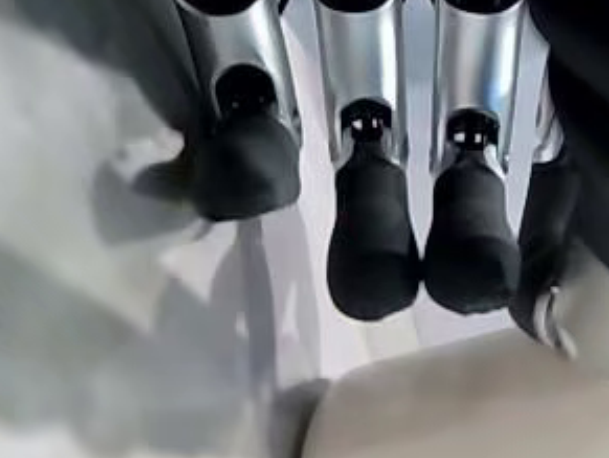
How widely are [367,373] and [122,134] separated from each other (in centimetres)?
8.2

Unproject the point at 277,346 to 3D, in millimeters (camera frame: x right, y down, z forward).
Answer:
(-5, 26, 149)

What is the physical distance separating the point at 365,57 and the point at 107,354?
8.1 centimetres

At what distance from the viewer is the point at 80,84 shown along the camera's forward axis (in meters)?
0.098

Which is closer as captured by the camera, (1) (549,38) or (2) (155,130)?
(1) (549,38)

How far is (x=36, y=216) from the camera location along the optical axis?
84mm

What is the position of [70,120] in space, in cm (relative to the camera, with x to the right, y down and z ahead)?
(-3.0, -1.4, 9.4)

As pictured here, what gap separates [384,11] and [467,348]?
0.077 meters

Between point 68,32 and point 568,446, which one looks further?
point 568,446

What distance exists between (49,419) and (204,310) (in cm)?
4.4

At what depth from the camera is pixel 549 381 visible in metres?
0.133

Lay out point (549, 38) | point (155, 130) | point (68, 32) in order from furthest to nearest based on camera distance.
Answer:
point (155, 130) → point (68, 32) → point (549, 38)

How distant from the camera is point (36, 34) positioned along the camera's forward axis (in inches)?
3.56

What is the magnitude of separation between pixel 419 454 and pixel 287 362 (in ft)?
0.122

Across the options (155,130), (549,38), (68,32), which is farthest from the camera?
(155,130)

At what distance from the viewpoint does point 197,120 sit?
0.459 ft

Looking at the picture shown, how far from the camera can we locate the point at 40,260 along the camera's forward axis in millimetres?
83

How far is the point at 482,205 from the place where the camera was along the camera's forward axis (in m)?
0.128

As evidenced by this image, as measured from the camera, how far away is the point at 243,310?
13.8 cm

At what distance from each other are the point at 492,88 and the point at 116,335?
0.090 meters

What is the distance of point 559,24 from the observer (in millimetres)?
63

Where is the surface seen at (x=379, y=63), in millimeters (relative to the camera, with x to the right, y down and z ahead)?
(16, -35, 136)
